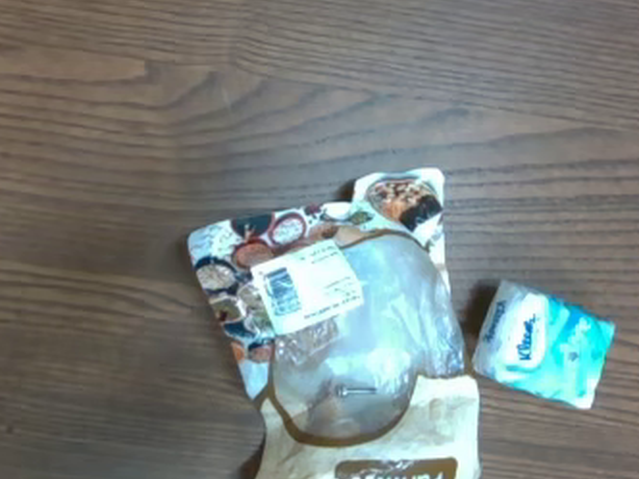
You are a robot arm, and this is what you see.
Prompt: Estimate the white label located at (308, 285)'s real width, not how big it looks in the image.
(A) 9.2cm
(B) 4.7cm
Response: (B) 4.7cm

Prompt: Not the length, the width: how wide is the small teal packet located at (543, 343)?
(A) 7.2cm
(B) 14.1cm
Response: (A) 7.2cm

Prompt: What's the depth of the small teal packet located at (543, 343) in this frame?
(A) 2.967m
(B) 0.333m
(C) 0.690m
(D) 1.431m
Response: (B) 0.333m

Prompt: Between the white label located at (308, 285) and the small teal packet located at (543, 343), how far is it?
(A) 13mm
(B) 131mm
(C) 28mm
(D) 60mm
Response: (B) 131mm

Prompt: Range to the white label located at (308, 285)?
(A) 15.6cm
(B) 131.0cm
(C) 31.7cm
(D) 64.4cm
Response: (C) 31.7cm

